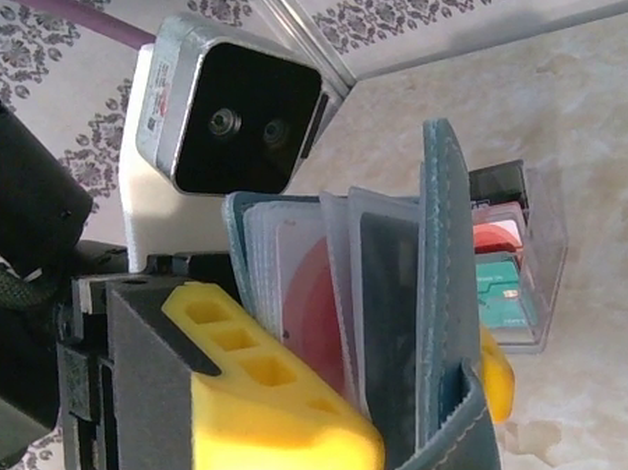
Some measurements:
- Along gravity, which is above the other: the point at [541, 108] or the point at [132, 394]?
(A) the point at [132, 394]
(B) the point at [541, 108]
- A
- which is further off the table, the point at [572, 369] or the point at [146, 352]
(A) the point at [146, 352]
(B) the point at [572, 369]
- A
